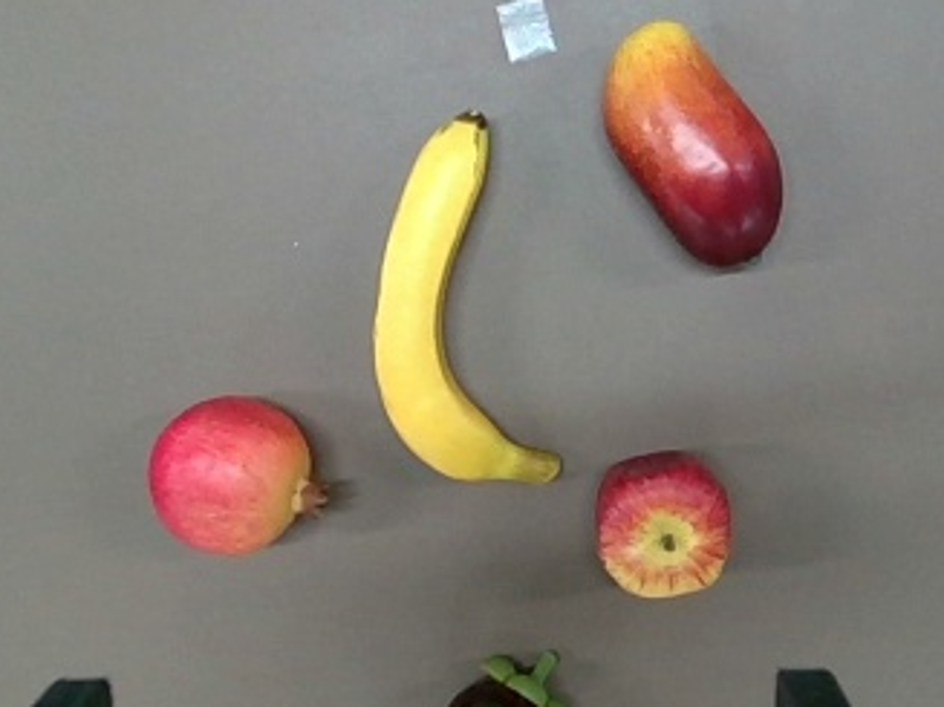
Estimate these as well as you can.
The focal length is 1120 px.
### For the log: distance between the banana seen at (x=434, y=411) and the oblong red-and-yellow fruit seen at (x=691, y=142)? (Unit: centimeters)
18.1 cm

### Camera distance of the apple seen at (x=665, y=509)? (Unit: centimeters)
52.1 cm

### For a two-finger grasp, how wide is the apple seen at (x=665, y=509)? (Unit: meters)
0.062 m

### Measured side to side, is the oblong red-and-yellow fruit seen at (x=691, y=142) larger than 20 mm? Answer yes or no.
yes

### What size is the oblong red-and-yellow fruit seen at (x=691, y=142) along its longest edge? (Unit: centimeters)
11.6 cm

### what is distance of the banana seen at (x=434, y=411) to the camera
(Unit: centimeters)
55.4 cm

